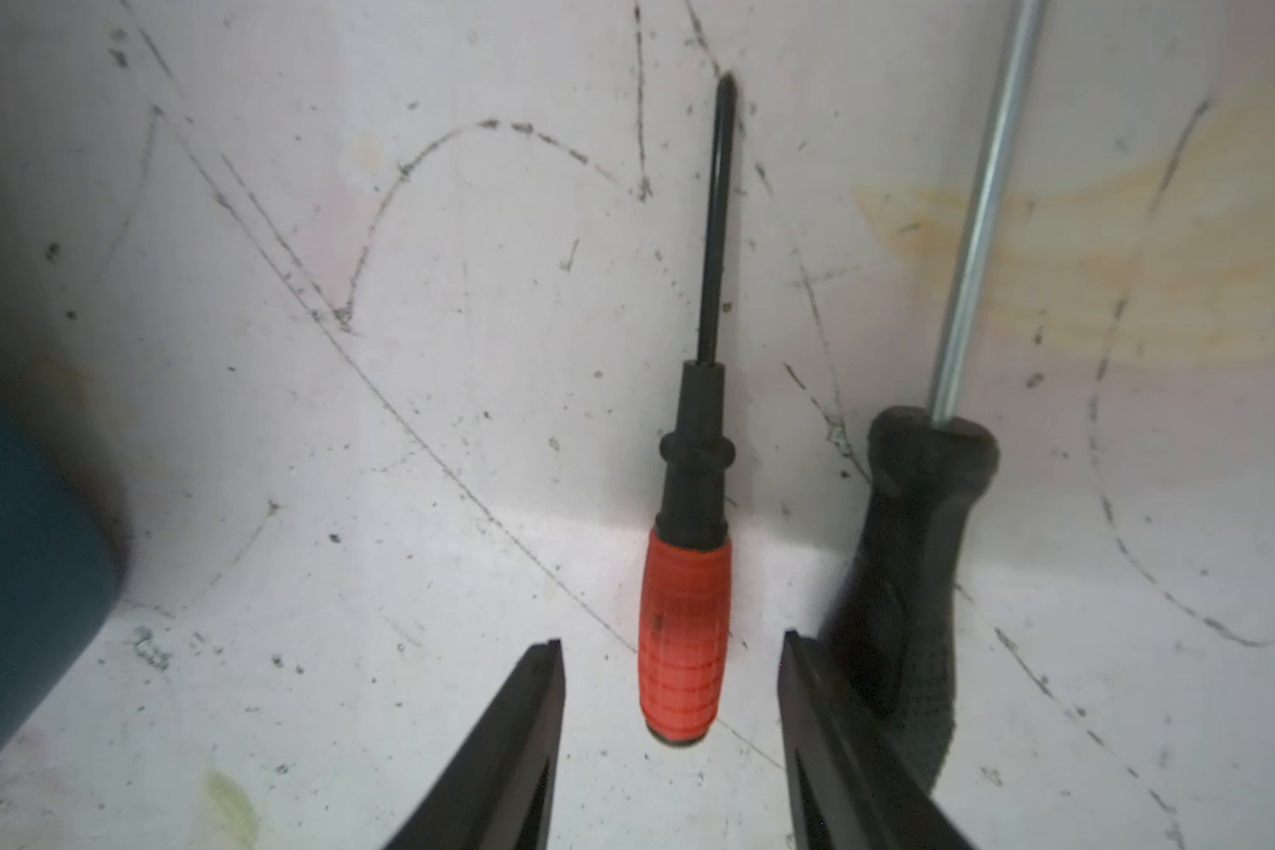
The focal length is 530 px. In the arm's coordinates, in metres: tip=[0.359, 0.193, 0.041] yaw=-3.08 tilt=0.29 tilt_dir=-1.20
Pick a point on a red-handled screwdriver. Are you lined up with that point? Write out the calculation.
Red-handled screwdriver: at (687, 625)
Spot straight below the gripper: (673, 639)
Gap right in the picture ≈ 0.003 m
Gap up in the picture ≈ 0.004 m
Picture right, in the arm's axes = (cos(yaw), sin(yaw)) = (cos(-3.08), sin(-3.08)) = (-0.998, -0.062)
Picture up, in the arm's axes = (-sin(yaw), cos(yaw)) = (0.062, -0.998)
Move = gap right × picture right + gap up × picture up = 0.003 × (-0.998, -0.062) + 0.004 × (0.062, -0.998) = (-0.003, -0.004) m
New position = tip + move = (0.359, 0.193) + (-0.003, -0.004) = (0.356, 0.189) m
Length of the move = √((-0.003)² + (-0.004)²) = 0.005 m
Lined up (within 0.02 m)? 0.005 < 0.02, so yes
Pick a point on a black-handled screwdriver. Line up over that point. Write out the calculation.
Black-handled screwdriver: at (911, 562)
Spot straight below the gripper: (673, 639)
Gap right in the picture ≈ 0.042 m
Gap up in the picture ≈ 0.019 m
Picture right, in the arm's axes = (cos(yaw), sin(yaw)) = (cos(-3.08), sin(-3.08)) = (-0.998, -0.062)
Picture up, in the arm's axes = (-sin(yaw), cos(yaw)) = (0.062, -0.998)
Move = gap right × picture right + gap up × picture up = 0.042 × (-0.998, -0.062) + 0.019 × (0.062, -0.998) = (-0.041, -0.022) m
New position = tip + move = (0.359, 0.193) + (-0.041, -0.022) = (0.318, 0.171) m
Length of the move = √((-0.041)² + (-0.022)²) = 0.047 m
Lined up before the move (within 0.02 m)? 0.047 ≥ 0.02, so no
